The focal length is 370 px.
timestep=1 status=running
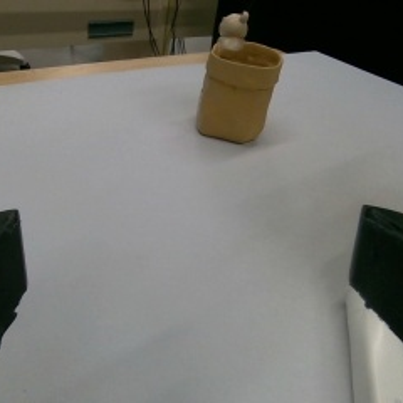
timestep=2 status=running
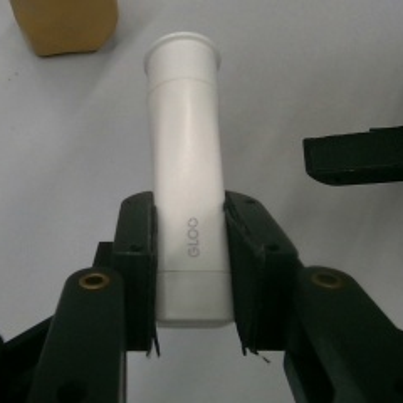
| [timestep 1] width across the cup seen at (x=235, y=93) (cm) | 6.0 |
